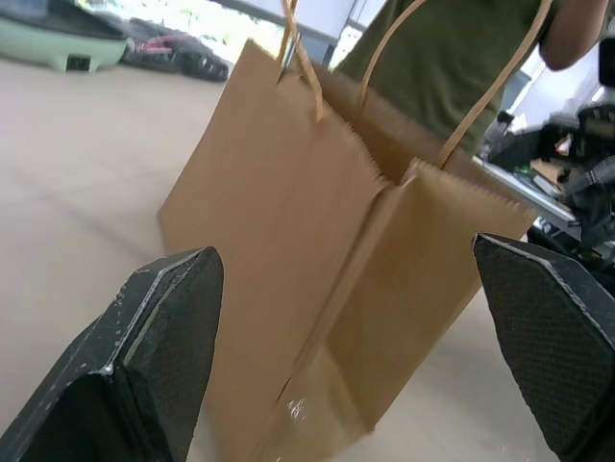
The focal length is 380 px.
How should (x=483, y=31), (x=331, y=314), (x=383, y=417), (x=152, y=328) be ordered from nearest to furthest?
(x=152, y=328) < (x=331, y=314) < (x=383, y=417) < (x=483, y=31)

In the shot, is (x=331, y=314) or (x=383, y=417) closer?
(x=331, y=314)

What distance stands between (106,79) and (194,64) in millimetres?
167

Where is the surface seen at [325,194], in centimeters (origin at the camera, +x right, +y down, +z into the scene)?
(0.6, -1.3, 14.3)

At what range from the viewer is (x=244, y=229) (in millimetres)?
180

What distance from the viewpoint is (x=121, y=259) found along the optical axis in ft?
0.788

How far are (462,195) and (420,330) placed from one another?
0.073m

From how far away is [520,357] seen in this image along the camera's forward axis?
0.258 feet

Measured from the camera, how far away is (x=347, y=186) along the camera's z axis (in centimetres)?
13.4

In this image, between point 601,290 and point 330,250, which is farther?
point 330,250

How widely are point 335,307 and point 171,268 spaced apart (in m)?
0.071

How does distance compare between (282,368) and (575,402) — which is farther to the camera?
(282,368)

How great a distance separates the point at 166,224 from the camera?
273 millimetres

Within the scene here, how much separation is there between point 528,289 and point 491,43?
1003 mm

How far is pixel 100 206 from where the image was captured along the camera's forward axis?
0.899ft

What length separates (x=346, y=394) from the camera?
0.222 m

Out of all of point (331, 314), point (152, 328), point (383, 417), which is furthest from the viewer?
point (383, 417)

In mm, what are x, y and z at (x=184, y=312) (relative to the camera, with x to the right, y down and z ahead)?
(-23, 15, 70)

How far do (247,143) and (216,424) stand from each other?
0.141 m

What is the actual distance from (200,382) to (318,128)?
111 millimetres

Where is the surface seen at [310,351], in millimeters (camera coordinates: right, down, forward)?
(1, 44, 139)

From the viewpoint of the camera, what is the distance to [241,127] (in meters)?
0.217

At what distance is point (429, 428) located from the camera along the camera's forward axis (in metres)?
0.228
